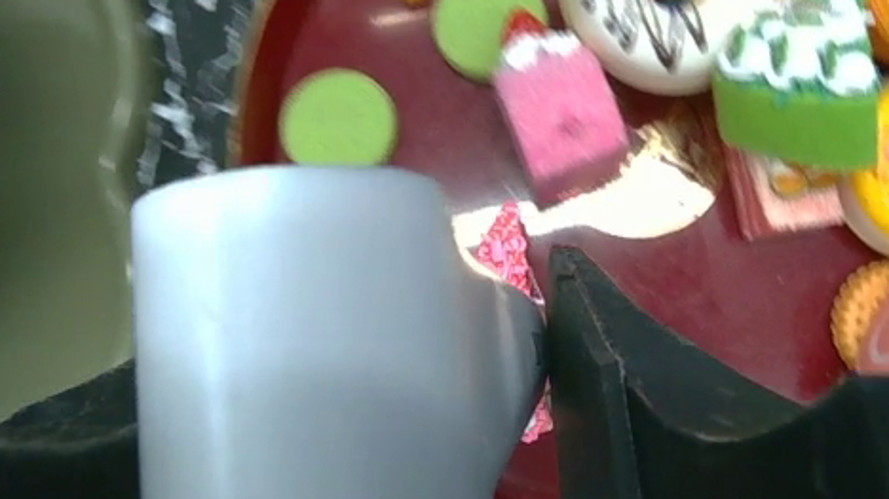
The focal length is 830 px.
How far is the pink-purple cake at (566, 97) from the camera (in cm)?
26.2
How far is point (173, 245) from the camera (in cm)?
7.7
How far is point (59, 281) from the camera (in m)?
0.32
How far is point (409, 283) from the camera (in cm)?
8.2
